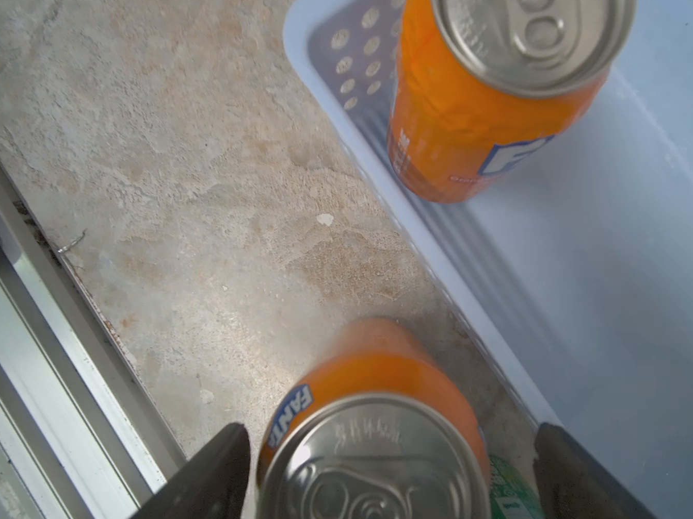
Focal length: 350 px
[request] Measure the sideways offset of the green can seen at 517,508 from the jaws. Tell me briefly.
[reply] 52 mm to the right to line up with the green can seen at 517,508.
[request] how far do I still have to push forward to be even with the green can seen at 517,508
Tell me briefly.
[reply] About 21 mm.
[request] Please report the up or down distance, in the wrist camera image, between the gripper's pointing line and the green can seen at 517,508. Tell me briefly.
[reply] Target offset 69 mm down.
